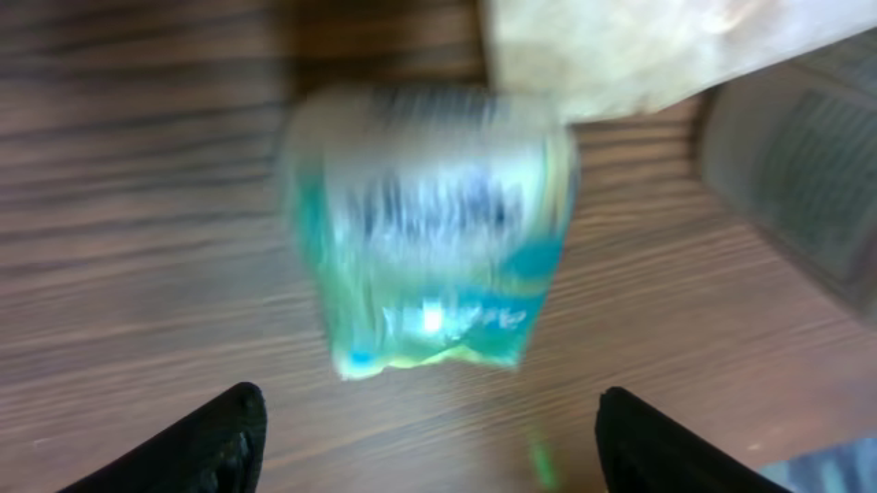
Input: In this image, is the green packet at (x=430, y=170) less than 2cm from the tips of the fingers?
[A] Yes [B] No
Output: [B] No
